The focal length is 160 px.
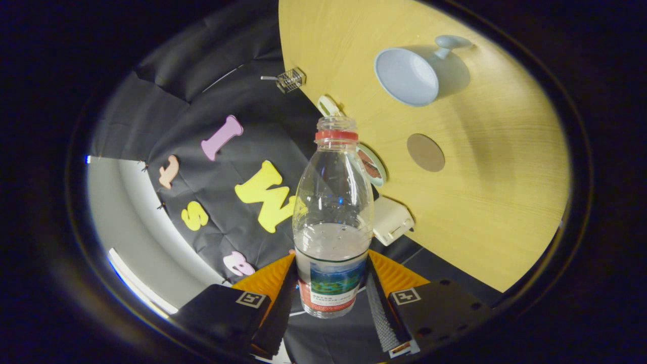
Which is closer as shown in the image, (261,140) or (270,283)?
(270,283)

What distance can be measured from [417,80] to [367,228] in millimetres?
172

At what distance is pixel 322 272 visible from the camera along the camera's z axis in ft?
0.321

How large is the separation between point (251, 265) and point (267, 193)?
536 mm

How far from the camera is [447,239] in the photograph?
0.439m

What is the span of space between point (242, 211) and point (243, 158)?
1.056ft

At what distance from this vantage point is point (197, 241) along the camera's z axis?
0.749 meters

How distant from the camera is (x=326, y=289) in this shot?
0.327ft

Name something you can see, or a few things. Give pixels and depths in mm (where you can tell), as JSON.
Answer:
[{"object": "desk", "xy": [505, 202]}, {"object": "clear plastic bottle", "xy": [331, 217]}, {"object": "small round brown coaster", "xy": [426, 152], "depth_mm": 321}, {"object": "light blue cup", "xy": [407, 76], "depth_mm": 119}]

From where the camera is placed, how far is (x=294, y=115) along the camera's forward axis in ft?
2.605

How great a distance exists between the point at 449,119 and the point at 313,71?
443 millimetres

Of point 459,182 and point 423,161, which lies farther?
point 423,161

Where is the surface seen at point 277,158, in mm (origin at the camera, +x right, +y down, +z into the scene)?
(-261, -153, 797)

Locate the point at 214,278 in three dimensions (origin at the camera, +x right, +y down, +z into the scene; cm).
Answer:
(-83.9, 79.4, 76.0)

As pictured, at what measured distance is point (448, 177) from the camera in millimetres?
305

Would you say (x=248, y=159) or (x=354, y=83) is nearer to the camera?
(x=354, y=83)

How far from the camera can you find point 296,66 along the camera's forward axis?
446 millimetres

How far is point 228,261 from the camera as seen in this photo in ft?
2.564
